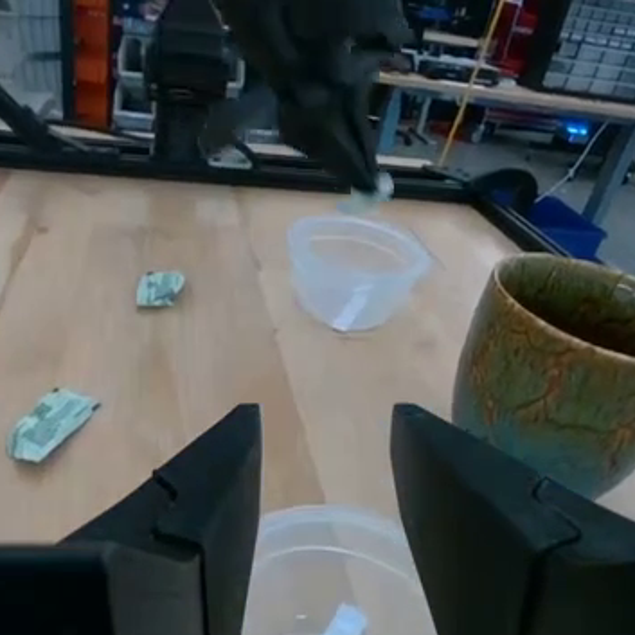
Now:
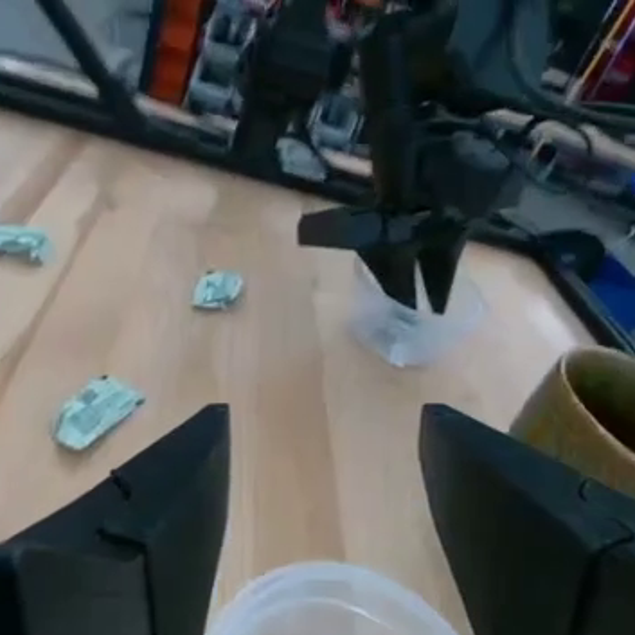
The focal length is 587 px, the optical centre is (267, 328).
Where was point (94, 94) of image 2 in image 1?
[8, 130]
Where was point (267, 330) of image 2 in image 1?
[216, 316]
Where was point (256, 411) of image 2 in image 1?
[217, 393]
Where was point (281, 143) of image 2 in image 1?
[201, 140]
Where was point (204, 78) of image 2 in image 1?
[126, 105]
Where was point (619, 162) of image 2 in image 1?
[542, 108]
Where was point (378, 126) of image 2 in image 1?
[280, 93]
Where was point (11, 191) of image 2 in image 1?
out of view
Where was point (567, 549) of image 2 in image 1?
on the gripper
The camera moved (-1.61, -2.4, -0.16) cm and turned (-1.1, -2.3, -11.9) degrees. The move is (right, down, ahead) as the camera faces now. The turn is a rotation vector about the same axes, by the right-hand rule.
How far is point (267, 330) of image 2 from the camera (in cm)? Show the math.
Same point in image 1: (216, 316)
Lens distortion: small
Without the rotation = (216, 316) rotated by (1.1, 2.3, 11.9) degrees = (244, 297)
Disparity in y = 297 - 330 = -33 px
Pixels from centre = 297 - 328 = -31 px
Depth = (focal length * move down - pixels from centre * move ahead) / disparity = (587 * (-2.4) - (-31) * (-0.16)) / (-33) = (-1408.8 - 4.96) / (-33) = -1413.76 / (-33) = 42.8 cm
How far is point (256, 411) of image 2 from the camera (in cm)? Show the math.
Same point in image 1: (217, 393)
Lens distortion: small
Without the rotation = (217, 393) rotated by (1.1, 2.3, 11.9) degrees = (229, 372)
Disparity in y = 372 - 411 = -39 px
Pixels from centre = 372 - 328 = 44 px
Depth = (focal length * move down - pixels from centre * move ahead) / disparity = (587 * (-2.4) - 44 * (-0.16)) / (-39) = (-1408.8 - (-7.04)) / (-39) = -1401.76 / (-39) = 35.9 cm
